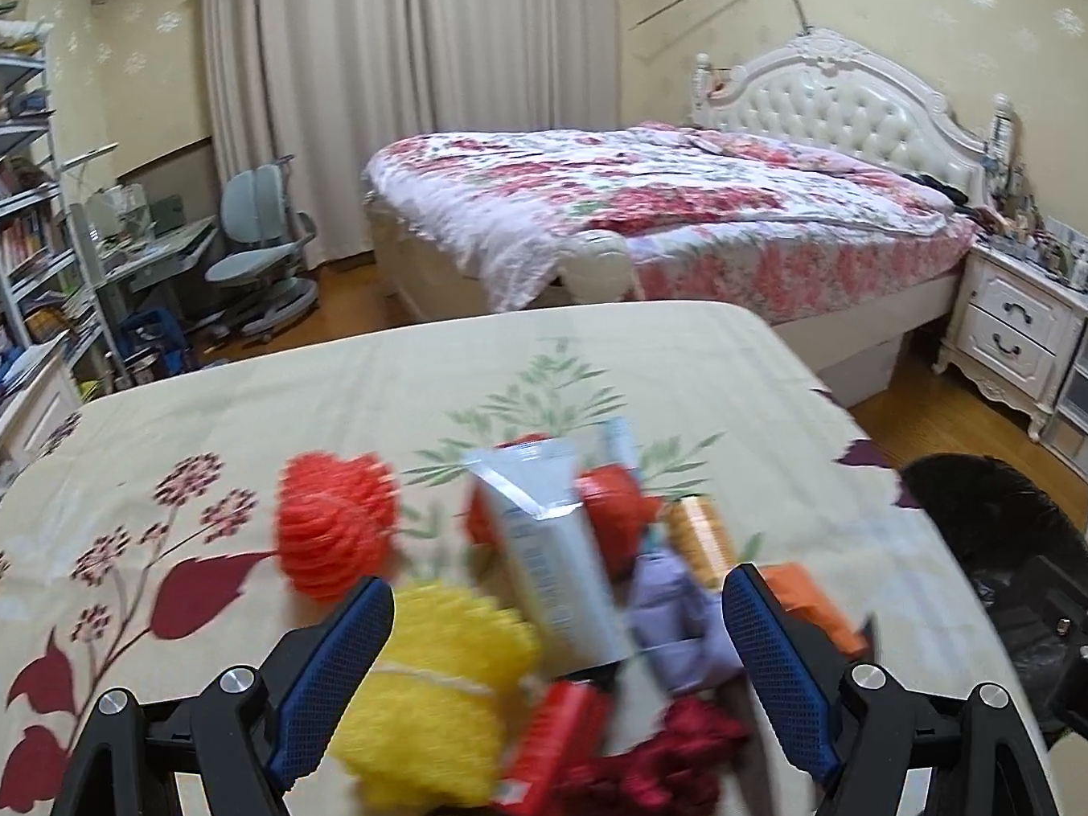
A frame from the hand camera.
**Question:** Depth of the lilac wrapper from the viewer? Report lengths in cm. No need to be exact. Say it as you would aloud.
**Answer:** sixteen centimetres

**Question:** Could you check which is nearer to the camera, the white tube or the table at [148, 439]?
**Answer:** the white tube

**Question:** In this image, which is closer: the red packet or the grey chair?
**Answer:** the red packet

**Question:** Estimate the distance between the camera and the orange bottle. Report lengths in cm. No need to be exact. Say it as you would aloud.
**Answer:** nineteen centimetres

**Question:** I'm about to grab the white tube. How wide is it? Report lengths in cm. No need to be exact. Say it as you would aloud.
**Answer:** three centimetres

